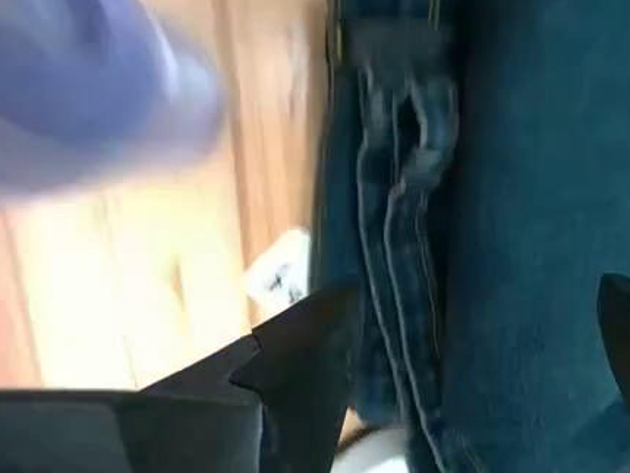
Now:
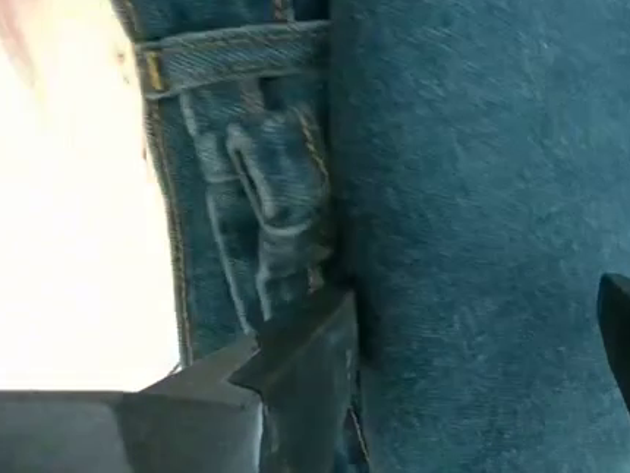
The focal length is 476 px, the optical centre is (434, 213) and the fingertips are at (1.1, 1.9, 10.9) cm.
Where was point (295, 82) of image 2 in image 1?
[437, 67]
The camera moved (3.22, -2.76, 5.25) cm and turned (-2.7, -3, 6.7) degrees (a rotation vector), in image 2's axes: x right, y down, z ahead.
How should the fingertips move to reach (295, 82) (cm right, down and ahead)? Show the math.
Same point in image 1: (437, 67)
Lens distortion: small
Corrected for the turn = (437, 67) rotated by (2.7, 3, -6.7) degrees = (443, 41)
Disparity in x = 443 - 295 = 148 px
Pixels from centre = 443 - 434 = 9 px
Depth = (focal length × move right - pixels from centre × move ahead) / disparity = (476 × 3.22 - 9 × 5.25) / 148 = (1532.72 - 47.25) / 148 = 1485.47 / 148 = 10.0 cm
Right of the camera = (x - centre x) × depth / focal length = (295 - 434) × 10.0 / 476 = -2.9 cm
Down from the camera = (y - centre y) × depth / focal length = (82 - 213) × 10.0 / 476 = -2.8 cm
From the fingertips = (right, down, depth) - fingertips = (-2.9, -2.8, 10.0) - (1.1, 1.9, 10.9) = (-4.0, -4.7, -0.9) cm
Between the fingers? no
